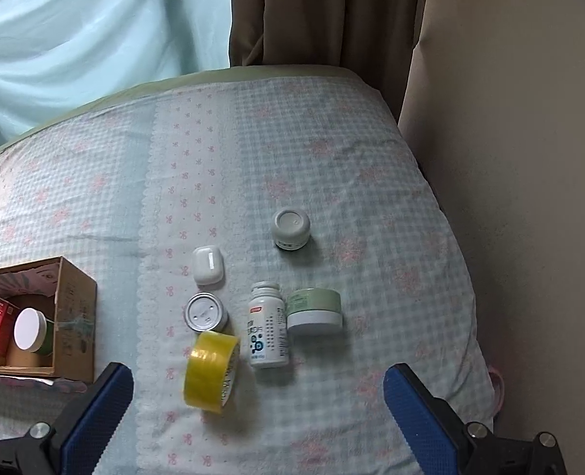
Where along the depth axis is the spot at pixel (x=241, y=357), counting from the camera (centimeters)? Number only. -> 36.1
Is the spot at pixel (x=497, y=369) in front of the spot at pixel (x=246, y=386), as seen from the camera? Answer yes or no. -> No
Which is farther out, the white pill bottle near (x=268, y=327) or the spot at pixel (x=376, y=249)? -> spot at pixel (x=376, y=249)
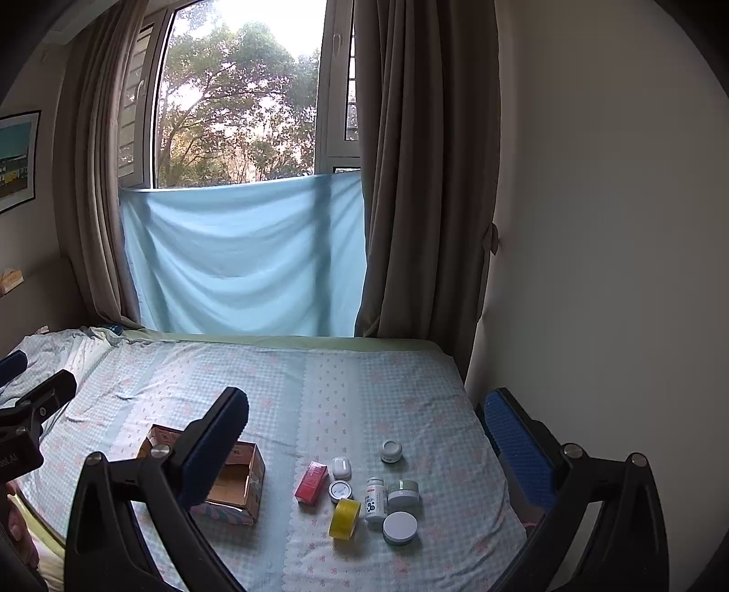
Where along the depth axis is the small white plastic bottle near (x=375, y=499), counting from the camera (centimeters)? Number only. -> 50.3
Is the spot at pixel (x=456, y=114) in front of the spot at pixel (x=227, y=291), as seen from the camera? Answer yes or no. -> Yes
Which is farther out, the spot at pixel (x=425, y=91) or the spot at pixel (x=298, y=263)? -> spot at pixel (x=298, y=263)
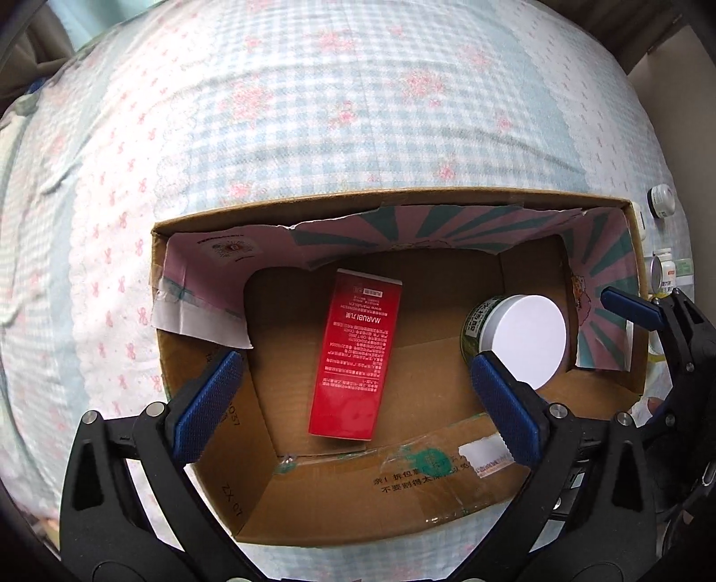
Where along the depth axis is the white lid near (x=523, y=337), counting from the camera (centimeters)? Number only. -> 15.4
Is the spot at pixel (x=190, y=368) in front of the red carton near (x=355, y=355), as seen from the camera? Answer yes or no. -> Yes
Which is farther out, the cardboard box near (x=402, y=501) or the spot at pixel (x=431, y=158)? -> spot at pixel (x=431, y=158)
